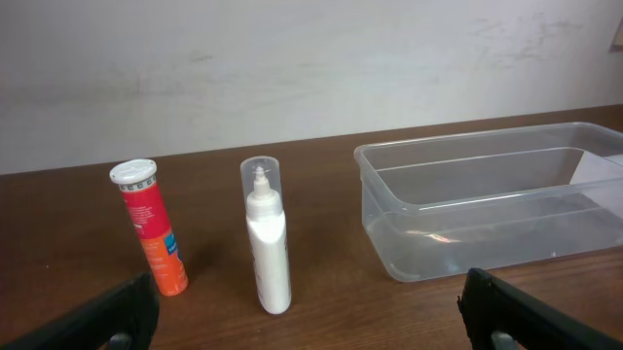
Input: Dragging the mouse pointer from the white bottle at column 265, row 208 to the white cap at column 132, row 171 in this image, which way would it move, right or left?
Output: Left
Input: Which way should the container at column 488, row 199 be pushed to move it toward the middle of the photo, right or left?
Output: Left
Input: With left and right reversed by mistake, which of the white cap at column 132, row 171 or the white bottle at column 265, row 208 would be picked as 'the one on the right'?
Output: The white cap
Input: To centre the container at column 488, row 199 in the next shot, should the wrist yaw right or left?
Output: Right
